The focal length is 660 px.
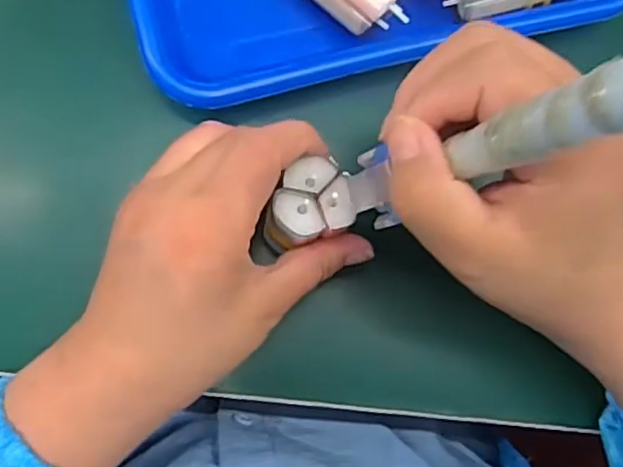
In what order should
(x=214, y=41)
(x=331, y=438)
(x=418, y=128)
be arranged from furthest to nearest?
(x=331, y=438) > (x=214, y=41) > (x=418, y=128)

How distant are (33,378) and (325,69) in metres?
0.19

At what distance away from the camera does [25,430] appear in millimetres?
259

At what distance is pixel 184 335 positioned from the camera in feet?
0.82

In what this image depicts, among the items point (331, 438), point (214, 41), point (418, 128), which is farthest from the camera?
point (331, 438)

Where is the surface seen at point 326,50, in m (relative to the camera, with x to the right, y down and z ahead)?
(0.007, -0.089, 0.323)

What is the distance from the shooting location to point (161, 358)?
250 mm

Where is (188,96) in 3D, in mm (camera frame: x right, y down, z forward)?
(-57, -63, 303)

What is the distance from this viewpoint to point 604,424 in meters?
0.32

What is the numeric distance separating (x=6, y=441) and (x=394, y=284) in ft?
0.65

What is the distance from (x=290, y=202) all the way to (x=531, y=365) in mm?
157

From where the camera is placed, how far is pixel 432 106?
0.712 ft

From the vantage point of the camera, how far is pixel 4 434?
0.851 feet

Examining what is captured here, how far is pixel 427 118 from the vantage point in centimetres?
22.0

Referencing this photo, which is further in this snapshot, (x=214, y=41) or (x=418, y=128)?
(x=214, y=41)

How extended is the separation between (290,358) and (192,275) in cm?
12.6

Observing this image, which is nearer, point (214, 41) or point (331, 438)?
point (214, 41)

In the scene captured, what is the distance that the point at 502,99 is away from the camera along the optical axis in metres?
0.20

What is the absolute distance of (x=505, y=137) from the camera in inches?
7.46

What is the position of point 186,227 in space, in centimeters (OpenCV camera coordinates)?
(-4.6, -0.2, 24.0)

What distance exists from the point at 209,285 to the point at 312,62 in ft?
0.43
